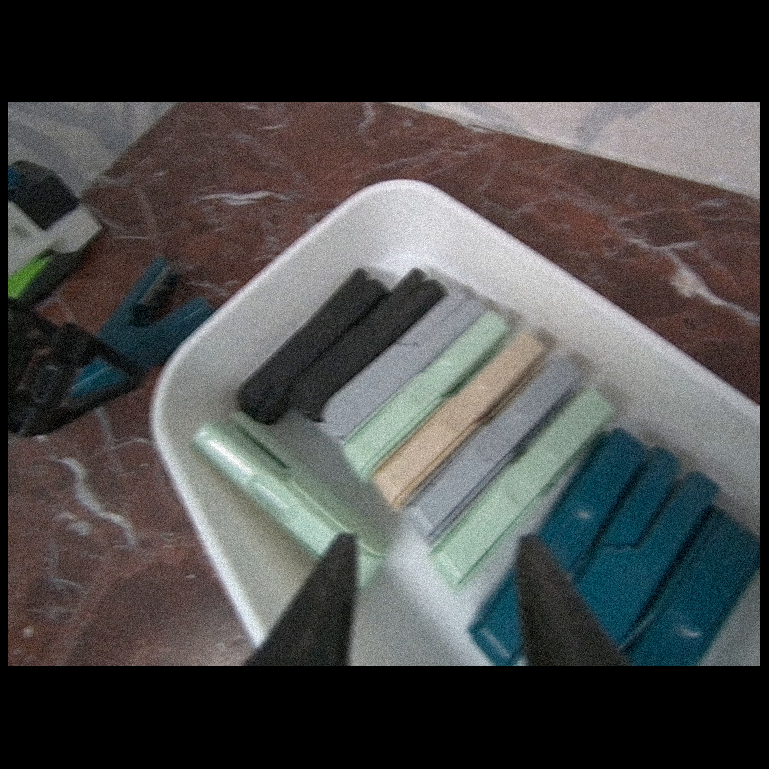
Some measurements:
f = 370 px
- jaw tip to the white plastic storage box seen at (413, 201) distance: 257 millimetres.
